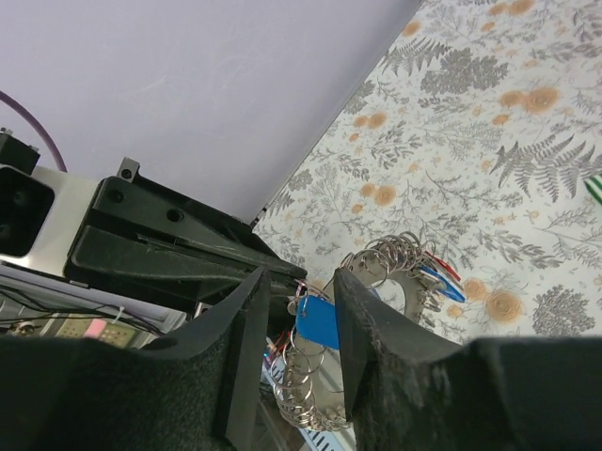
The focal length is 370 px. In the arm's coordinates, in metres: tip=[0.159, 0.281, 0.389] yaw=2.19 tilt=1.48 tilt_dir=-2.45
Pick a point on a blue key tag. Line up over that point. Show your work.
Blue key tag: at (316, 318)
Going straight down, the gripper lands at: (516, 397)
Gap right in the picture ≈ -0.024 m
Gap up in the picture ≈ -0.001 m
Picture right, in the arm's axes = (cos(yaw), sin(yaw)) = (cos(2.19), sin(2.19)) = (-0.580, 0.814)
Picture up, in the arm's axes = (-sin(yaw), cos(yaw)) = (-0.814, -0.580)
Move = gap right * picture right + gap up * picture up = -0.024 * (-0.580, 0.814) + (-0.001) * (-0.814, -0.580) = (0.015, -0.019) m
New position = tip + move = (0.159, 0.281) + (0.015, -0.019) = (0.174, 0.262) m
Length of the move = sqrt(0.015^2 + (-0.019)^2) = 0.024 m
Lined up before moving (within 0.02 m)? 0.024 >= 0.02, so no
